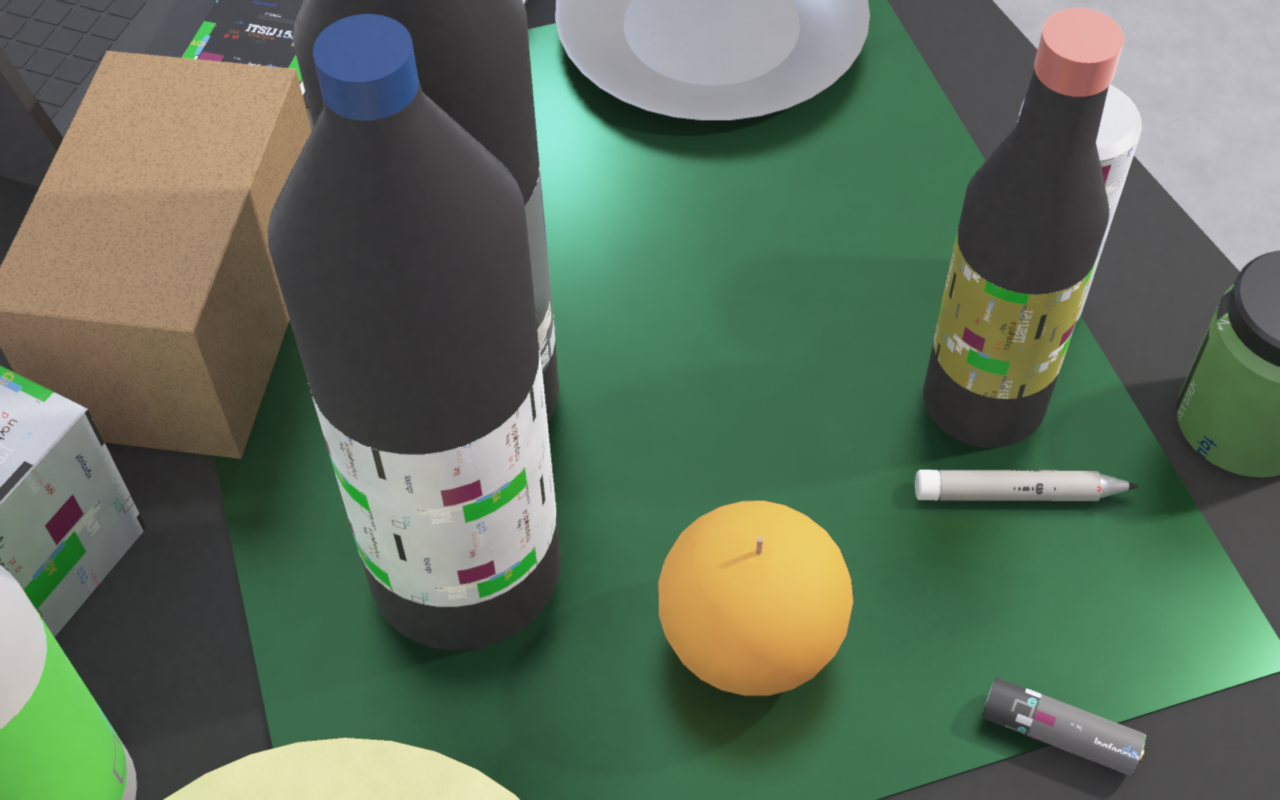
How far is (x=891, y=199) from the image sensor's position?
2.875 feet

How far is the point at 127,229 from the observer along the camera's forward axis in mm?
738

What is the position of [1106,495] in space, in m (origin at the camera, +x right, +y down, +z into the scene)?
(0.216, 0.044, 0.758)

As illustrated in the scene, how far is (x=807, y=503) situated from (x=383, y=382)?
0.27 metres

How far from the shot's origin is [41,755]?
0.60 meters

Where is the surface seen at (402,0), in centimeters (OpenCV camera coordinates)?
(-8.3, -14.0, 57.5)

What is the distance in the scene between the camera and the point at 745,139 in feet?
2.96

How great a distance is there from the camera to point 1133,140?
0.72 m

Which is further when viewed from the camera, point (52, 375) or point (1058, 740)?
point (52, 375)

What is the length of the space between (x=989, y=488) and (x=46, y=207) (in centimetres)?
45.0

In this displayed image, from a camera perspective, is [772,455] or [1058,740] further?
[772,455]

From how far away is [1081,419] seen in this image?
79.2 cm

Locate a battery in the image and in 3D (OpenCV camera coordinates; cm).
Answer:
[1064, 726], at (17.6, 13.5, 68.0)

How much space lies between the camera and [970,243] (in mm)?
691

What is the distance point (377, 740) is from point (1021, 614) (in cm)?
28.7

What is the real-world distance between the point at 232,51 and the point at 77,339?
0.25 metres

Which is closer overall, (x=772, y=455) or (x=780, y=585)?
(x=780, y=585)

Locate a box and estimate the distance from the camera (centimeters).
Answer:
(159,252), 73.0 centimeters

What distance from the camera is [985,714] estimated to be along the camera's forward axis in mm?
691
